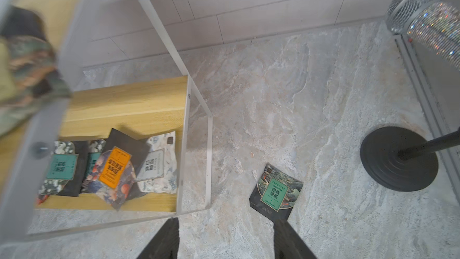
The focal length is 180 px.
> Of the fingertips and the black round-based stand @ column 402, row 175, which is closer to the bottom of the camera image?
the fingertips
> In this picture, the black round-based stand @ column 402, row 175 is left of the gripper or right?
right
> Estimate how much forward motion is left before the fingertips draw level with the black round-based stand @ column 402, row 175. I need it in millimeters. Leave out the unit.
181
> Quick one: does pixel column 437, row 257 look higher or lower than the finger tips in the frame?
lower
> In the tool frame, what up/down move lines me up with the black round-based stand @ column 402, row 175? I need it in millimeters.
down by 123
